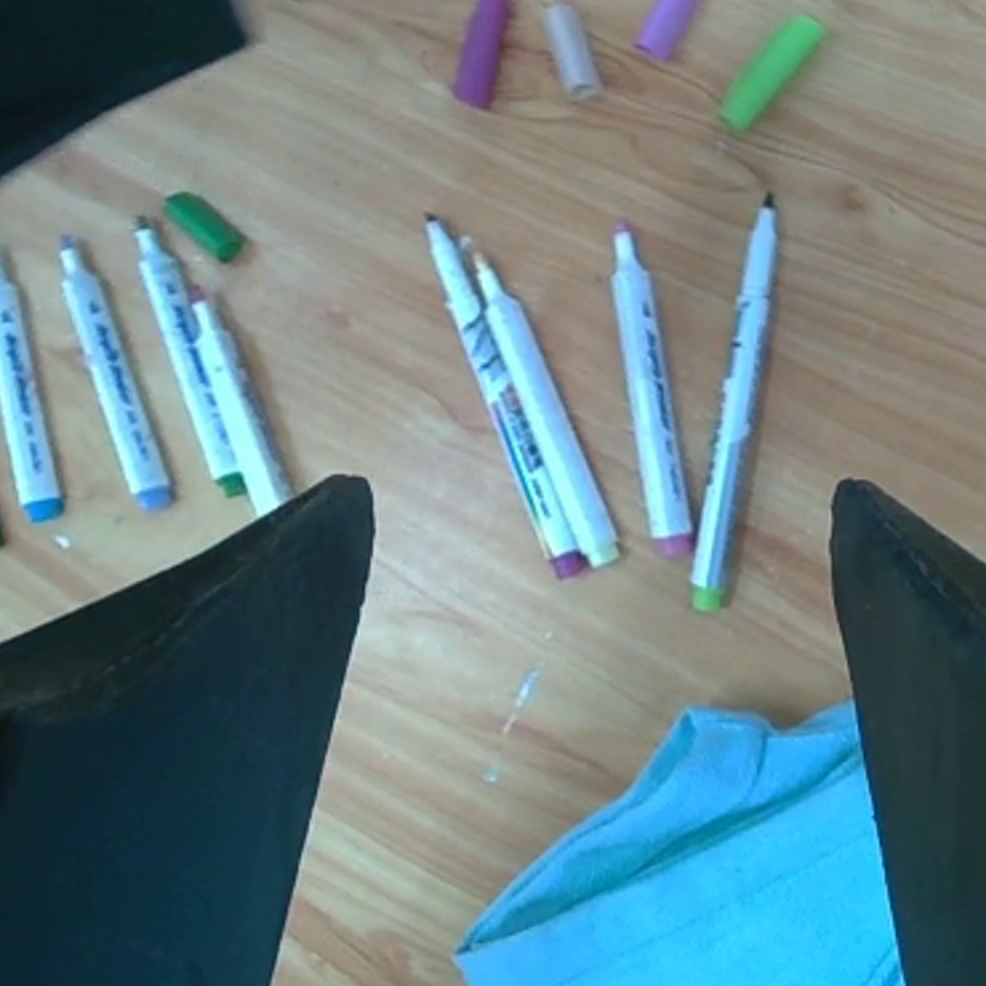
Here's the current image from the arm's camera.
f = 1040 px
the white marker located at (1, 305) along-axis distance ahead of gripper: 19.4 cm
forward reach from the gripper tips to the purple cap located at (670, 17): 23.0 cm
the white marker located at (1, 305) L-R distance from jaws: left by 24.0 cm
